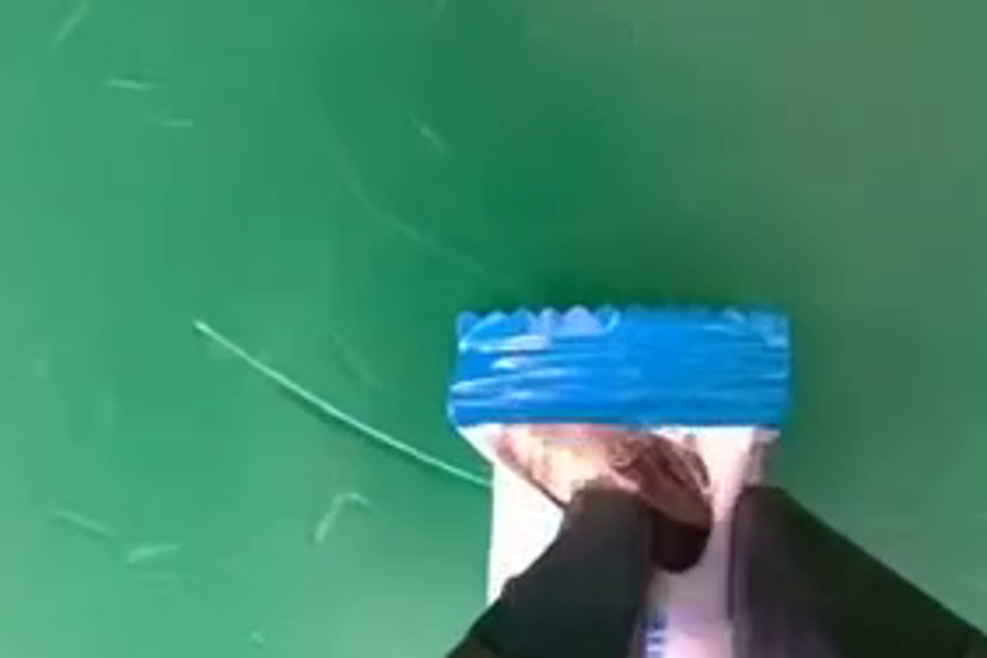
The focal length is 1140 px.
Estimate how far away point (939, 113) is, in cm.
11.9
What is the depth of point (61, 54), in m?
0.11
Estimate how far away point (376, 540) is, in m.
0.13
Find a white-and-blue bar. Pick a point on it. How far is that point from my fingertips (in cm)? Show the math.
Where the fingertips would meet: pixel (698, 550), depth ~ 11.0 cm
White-and-blue bar: pixel (621, 376), depth ~ 10.7 cm
Forward = object depth - fingertip depth = 10.7 - 11.0 = -0.3 cm
Right of the fingertips ~ -0.7 cm
Down from the fingertips ~ -1.7 cm
Straight-line distance = sqrt(forward**2 + right**2 + down**2) = sqrt((-0.3)**2 + (-0.7)**2 + (-1.7)**2) = 1.9 cm
